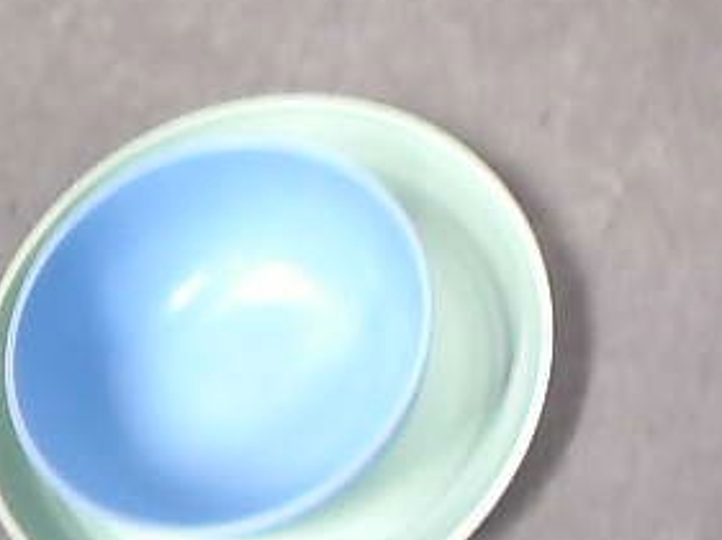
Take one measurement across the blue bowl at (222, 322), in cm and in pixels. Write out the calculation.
Physical size ≈ 12.9 cm
Edge pixels: (218, 147), (218, 531)
Size in pixels = 531 − 147 = 384 px
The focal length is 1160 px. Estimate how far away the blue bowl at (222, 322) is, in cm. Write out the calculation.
Depth = focal length × physical size ÷ size in pixels = 1160 × 12.9 ÷ 384 = 39.0 cm
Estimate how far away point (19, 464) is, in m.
0.398
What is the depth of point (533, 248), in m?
0.375
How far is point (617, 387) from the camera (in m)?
0.375
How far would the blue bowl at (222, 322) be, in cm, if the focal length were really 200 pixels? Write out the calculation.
Depth = focal length × physical size ÷ size in pixels = 200 × 12.9 ÷ 384 = 6.7 cm
